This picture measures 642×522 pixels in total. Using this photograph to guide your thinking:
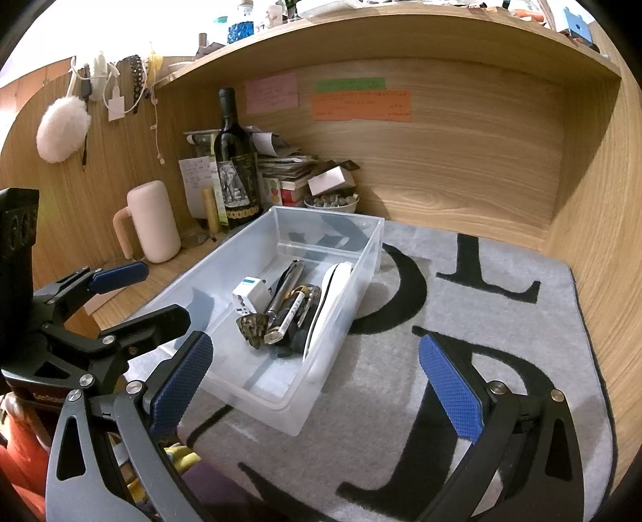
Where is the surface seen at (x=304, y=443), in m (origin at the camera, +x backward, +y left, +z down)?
(-0.153, 0.008, 0.134)

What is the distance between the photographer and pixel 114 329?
0.289 ft

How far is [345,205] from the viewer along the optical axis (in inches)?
18.10

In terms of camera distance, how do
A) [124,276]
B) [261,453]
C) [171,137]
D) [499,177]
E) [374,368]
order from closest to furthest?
[261,453] < [124,276] < [374,368] < [499,177] < [171,137]

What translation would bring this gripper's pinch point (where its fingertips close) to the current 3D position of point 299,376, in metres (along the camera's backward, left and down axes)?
(-0.006, 0.010, 0.027)

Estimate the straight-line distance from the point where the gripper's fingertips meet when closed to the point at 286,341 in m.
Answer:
0.105

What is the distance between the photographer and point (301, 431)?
6.42 inches

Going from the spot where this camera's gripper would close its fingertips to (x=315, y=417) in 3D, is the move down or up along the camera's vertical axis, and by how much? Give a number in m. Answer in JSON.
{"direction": "down", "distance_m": 0.085}

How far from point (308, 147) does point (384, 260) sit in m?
0.317

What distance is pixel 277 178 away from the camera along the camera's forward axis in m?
0.453

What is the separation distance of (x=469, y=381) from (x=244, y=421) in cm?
17.4

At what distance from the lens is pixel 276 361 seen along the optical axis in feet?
0.738

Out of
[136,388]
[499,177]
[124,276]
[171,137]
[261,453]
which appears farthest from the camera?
[171,137]

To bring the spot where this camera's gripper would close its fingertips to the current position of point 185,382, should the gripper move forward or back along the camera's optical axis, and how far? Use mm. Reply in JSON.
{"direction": "back", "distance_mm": 52}

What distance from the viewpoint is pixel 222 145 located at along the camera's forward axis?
14.80 inches

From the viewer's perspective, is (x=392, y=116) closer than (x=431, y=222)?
Yes

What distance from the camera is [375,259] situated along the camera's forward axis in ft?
1.032

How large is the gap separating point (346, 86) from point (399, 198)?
0.849ft

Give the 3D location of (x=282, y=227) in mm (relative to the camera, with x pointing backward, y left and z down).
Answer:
(-370, 49, -58)

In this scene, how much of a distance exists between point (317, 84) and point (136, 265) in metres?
0.475

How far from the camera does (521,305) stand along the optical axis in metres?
0.243

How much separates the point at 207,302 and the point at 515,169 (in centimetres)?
54.5

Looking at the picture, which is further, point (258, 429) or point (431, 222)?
point (431, 222)

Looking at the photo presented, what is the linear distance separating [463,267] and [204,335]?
1.150 ft

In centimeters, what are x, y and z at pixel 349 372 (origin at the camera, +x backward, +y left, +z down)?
(-20.9, -3.1, 9.6)

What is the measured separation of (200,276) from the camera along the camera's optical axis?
0.246 metres

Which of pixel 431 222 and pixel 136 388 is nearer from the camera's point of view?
pixel 136 388
